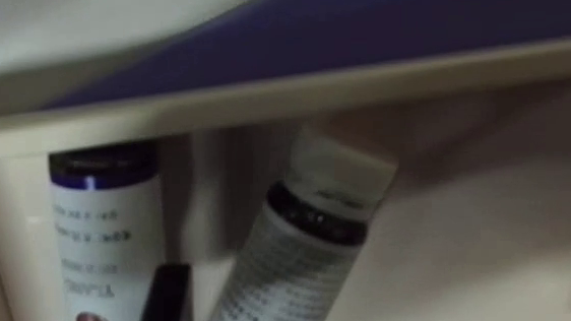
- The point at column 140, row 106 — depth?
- About 15.4 centimeters
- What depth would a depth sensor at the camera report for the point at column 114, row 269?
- About 15.9 centimeters
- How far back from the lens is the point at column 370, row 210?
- About 15.6 centimeters
